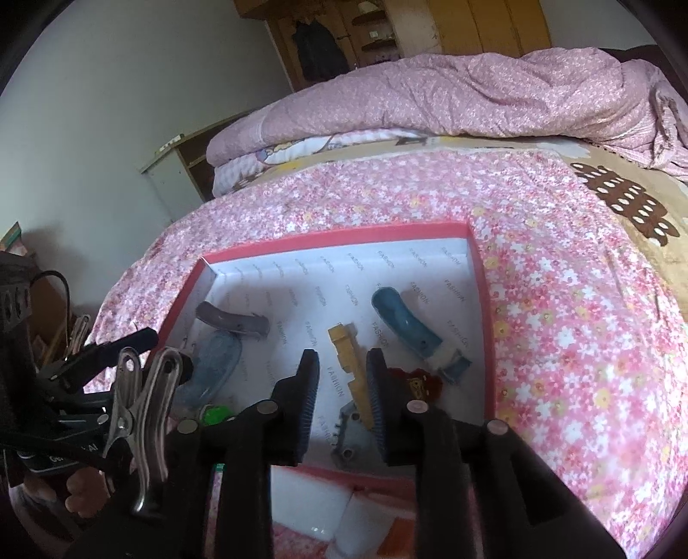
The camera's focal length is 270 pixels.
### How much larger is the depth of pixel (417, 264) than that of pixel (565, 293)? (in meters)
~0.071m

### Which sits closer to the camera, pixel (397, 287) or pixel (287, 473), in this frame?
pixel (287, 473)

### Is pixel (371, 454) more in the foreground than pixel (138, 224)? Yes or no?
yes

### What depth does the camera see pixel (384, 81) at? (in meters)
~0.546m

